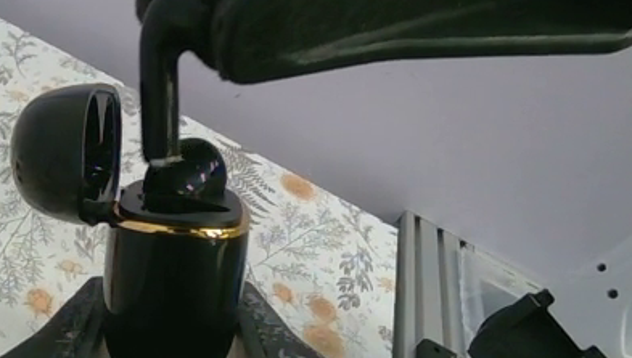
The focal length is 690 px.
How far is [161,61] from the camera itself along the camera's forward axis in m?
0.102

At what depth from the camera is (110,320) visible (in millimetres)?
103

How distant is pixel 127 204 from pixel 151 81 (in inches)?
0.77

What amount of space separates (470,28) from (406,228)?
690 mm

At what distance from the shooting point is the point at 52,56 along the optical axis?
2.344 ft

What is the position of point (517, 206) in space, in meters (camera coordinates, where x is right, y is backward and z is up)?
(0.215, -0.819, -0.031)

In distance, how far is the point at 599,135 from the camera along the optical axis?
770mm

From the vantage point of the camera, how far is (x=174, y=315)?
99 mm

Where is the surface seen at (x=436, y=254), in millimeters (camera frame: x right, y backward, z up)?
(127, -792, -83)

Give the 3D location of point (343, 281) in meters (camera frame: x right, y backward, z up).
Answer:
(0.023, -0.669, -0.098)

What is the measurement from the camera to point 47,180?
0.095 meters

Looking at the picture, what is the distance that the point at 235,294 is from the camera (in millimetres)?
108

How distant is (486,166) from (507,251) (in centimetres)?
11.4

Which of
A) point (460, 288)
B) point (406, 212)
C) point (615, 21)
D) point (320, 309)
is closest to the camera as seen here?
point (615, 21)

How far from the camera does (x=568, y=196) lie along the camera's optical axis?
31.79 inches

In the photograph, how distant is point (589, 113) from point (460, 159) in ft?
0.424

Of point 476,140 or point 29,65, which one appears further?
point 476,140

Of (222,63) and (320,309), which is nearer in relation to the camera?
(222,63)

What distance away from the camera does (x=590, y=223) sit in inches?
32.28

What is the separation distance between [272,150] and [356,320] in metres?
0.255

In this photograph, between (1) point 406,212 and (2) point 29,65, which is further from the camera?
(1) point 406,212

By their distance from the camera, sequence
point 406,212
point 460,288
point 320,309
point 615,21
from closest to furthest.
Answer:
point 615,21 < point 320,309 < point 460,288 < point 406,212

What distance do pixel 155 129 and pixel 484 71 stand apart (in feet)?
2.218
